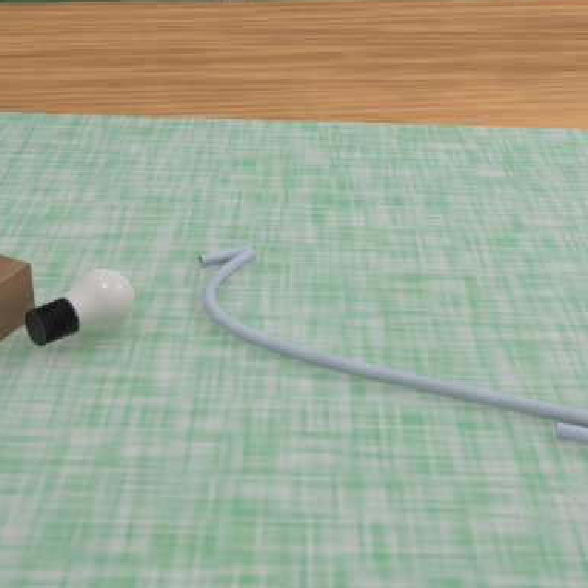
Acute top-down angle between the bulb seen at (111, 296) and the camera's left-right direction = 43 degrees
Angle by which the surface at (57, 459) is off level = 0 degrees
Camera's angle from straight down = 59 degrees
